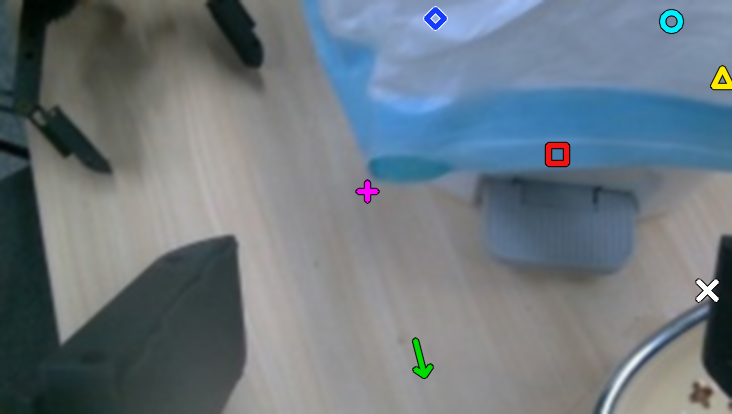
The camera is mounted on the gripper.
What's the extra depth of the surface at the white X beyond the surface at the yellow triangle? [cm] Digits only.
15.8

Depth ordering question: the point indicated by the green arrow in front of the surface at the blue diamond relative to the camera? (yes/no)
No

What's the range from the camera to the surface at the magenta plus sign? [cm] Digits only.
31.8

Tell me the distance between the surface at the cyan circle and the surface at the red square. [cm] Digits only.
3.9

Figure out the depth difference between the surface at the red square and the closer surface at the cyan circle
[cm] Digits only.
2.6

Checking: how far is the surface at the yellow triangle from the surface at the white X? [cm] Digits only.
19.4

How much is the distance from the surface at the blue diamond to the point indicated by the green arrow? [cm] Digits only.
18.8

